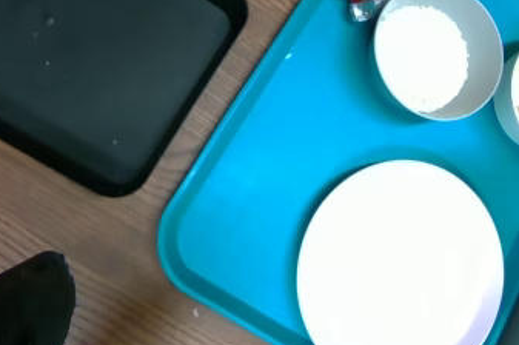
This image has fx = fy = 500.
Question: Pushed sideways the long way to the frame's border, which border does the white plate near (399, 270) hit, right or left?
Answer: left

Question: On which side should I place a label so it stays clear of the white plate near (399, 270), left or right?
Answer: left

